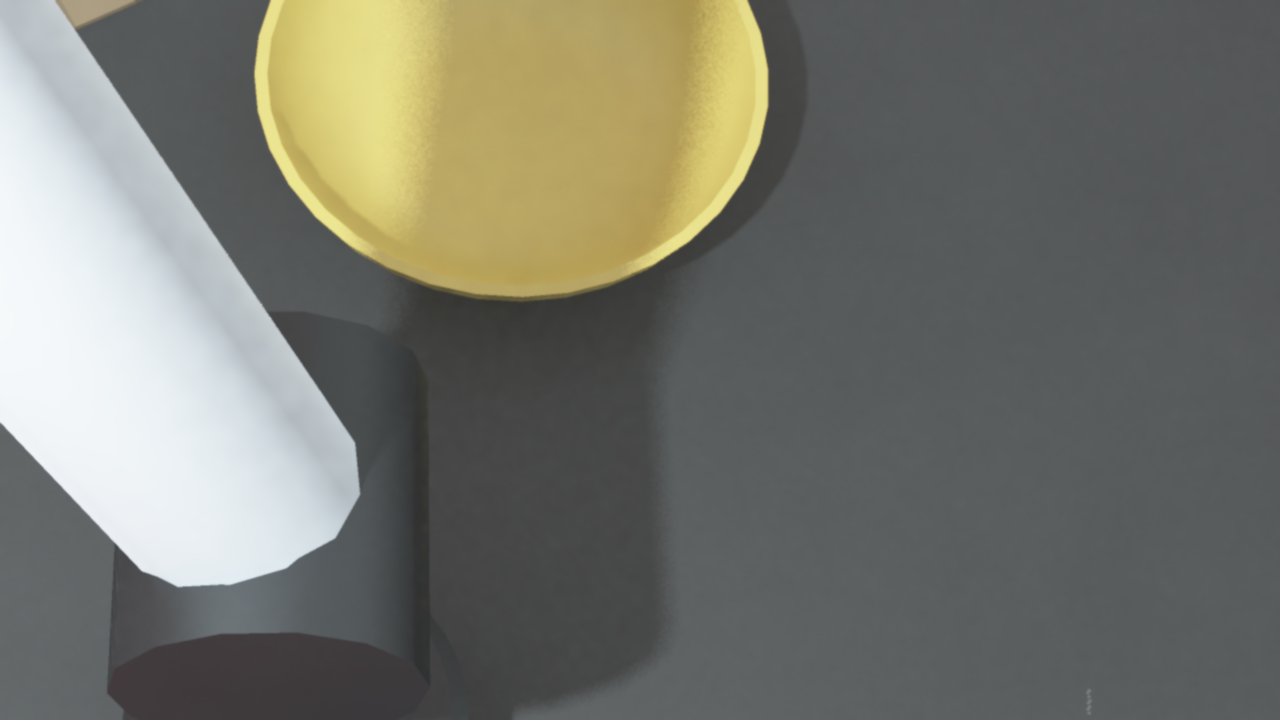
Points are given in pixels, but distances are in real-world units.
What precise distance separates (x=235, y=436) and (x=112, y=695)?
0.256ft

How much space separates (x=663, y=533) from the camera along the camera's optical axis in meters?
0.632

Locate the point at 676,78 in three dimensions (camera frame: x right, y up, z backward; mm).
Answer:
(9, 73, -680)

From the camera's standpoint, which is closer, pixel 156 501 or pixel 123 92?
pixel 156 501

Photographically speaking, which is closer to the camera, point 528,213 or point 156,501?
point 156,501

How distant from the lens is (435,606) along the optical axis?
2.032 ft

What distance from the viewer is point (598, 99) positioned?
68.3cm

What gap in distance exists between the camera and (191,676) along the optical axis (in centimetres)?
46.1

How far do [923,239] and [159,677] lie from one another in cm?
28.0

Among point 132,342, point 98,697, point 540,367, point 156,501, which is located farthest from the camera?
point 540,367

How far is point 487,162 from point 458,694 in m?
0.157

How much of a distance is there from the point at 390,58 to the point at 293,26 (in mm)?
31

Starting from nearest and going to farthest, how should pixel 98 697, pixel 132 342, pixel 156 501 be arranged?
pixel 132 342
pixel 156 501
pixel 98 697

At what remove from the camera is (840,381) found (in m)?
0.655

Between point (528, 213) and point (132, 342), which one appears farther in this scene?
point (528, 213)

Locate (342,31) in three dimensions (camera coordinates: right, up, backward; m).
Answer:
(-0.076, 0.084, -0.675)

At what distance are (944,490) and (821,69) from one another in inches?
4.90

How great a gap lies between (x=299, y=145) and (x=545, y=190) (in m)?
0.064

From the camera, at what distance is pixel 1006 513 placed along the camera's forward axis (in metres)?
0.641

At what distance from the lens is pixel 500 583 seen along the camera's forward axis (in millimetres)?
623

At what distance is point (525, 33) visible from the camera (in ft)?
2.266

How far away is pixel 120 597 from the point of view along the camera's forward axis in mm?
461

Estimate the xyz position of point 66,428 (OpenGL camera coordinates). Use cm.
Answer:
(-8.6, -1.0, -39.3)
